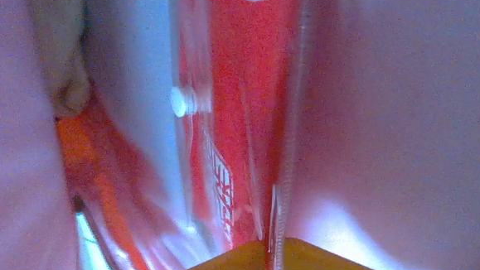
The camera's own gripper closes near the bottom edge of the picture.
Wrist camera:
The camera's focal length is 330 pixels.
Gripper needs to face the red packet at column 236, row 100. What's the shift across and up/down?
0.013 metres left / 0.028 metres up
how far forward must the claw go to be level with the red packet at column 236, row 100
Roughly 0.053 metres
